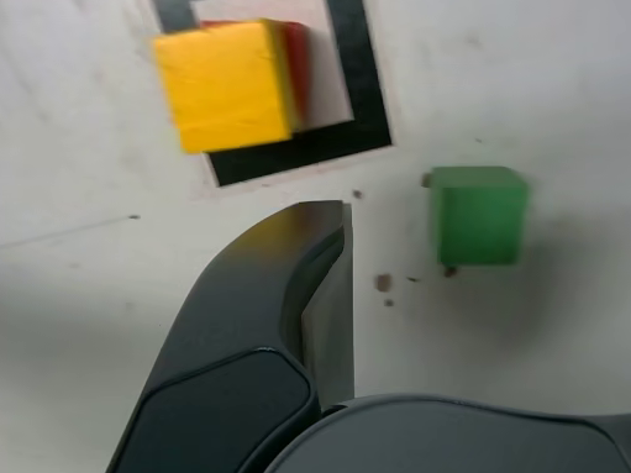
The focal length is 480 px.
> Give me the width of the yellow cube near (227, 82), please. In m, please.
0.05 meters
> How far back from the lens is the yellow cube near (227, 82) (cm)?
18 centimeters
